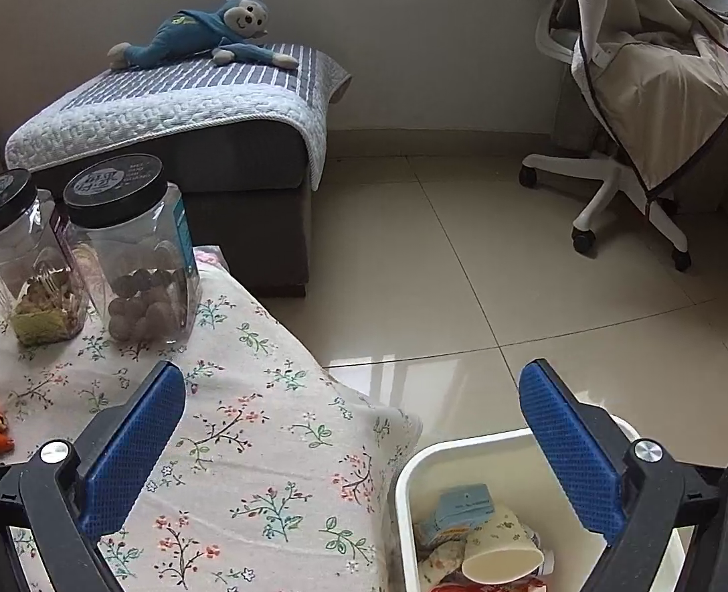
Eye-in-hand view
The depth of the spot at (474, 340) is 72 cm.
The distance from the camera to the spot at (362, 278) comes out to 83 cm.
Measured in 3D, the distance from the spot at (290, 181) to the spot at (85, 113) is 37 cm.
Measured from the camera, the spot at (251, 106) is 50 cm away.
For the spot at (21, 162) versus the spot at (478, 502), closer to the camera is the spot at (478, 502).
